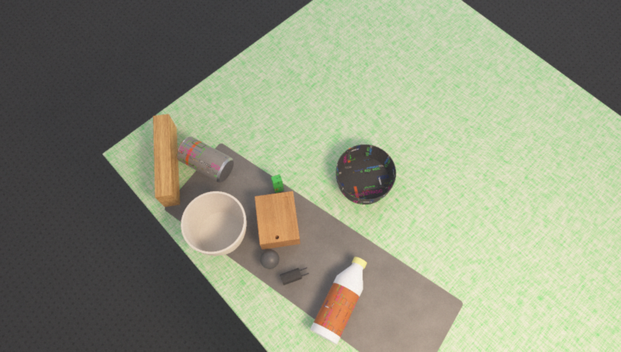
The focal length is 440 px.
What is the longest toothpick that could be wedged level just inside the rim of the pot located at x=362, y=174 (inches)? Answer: 5.3 inches.
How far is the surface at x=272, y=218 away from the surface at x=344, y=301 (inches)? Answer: 9.3 inches.
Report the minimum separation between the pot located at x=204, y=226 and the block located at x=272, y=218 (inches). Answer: 1.0 inches.
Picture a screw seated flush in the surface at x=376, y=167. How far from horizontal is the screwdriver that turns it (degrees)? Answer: 90°.
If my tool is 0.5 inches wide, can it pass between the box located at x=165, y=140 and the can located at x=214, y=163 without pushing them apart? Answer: No.
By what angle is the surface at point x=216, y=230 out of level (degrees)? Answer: 0°.
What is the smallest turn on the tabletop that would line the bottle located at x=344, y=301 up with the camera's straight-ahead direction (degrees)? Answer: 28°.
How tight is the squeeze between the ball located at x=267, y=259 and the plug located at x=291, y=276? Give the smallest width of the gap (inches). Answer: 0.7 inches.
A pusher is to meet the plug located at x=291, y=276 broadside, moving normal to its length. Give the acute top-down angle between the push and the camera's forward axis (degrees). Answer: 20°.
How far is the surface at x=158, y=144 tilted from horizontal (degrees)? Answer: 0°.
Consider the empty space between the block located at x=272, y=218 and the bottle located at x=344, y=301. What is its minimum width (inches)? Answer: 4.4 inches.
